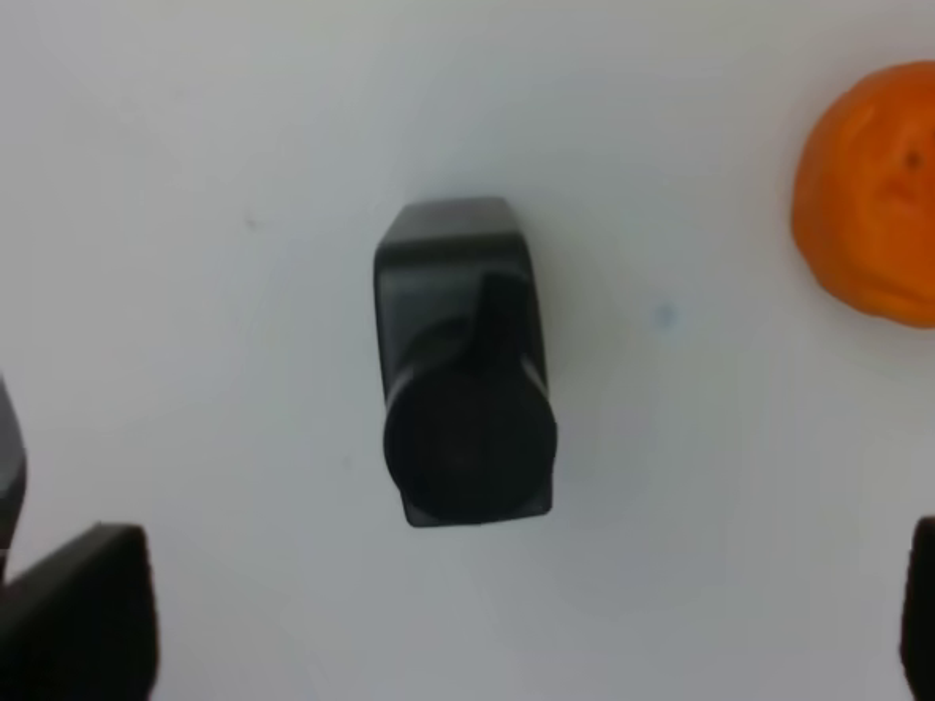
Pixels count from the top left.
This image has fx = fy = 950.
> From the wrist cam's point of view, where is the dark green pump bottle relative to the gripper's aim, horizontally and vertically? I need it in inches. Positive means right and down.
[-0.5, +0.0]
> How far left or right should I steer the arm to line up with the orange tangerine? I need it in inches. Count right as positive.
+3.9
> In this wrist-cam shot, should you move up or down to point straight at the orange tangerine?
up
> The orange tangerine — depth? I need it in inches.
9.8
